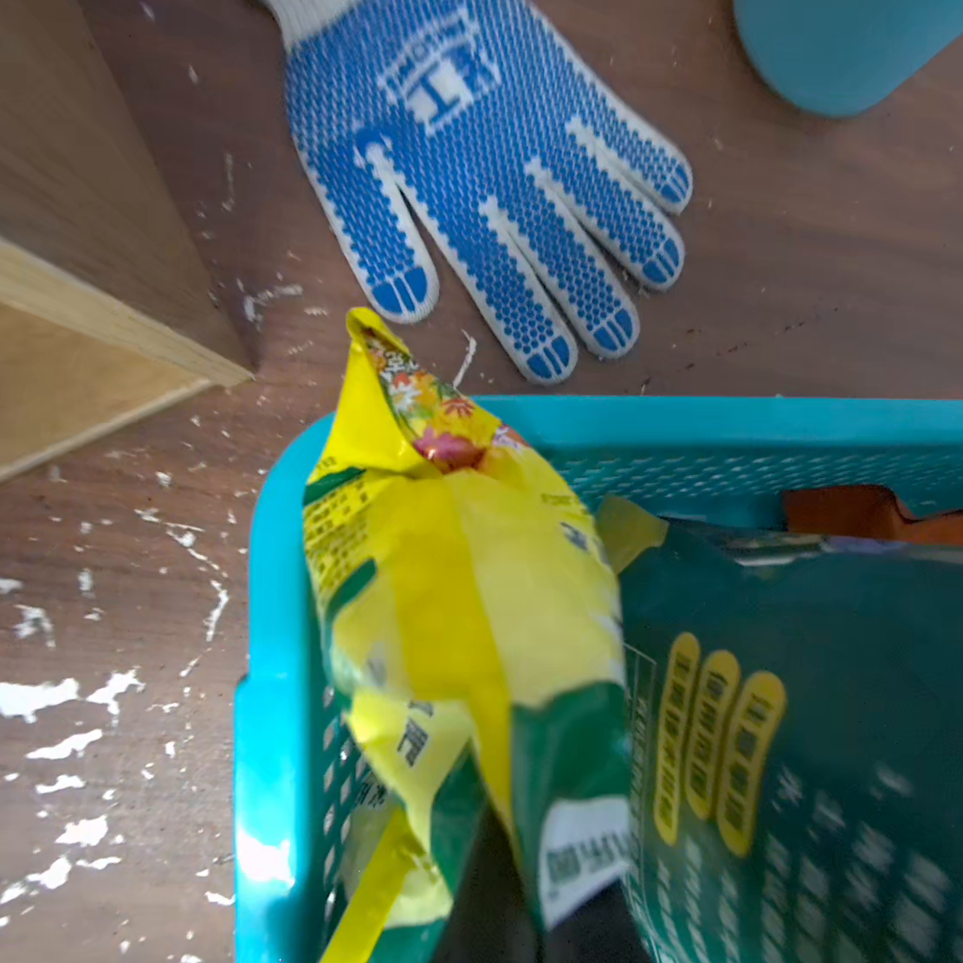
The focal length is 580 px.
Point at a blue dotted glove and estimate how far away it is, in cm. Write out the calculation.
Pixel: (485, 158)
Edge pixels: (339, 244), (555, 29)
Apparent span = sqrt((555 - 339)**2 + (244 - 29)**2) = 305 px
True span ~ 13.1 cm
Distance = focal length * true span / apparent span = 580 * 13.1 / 305 = 24.9 cm
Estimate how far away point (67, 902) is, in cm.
21.8
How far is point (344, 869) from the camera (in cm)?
15.2
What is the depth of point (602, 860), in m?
0.066
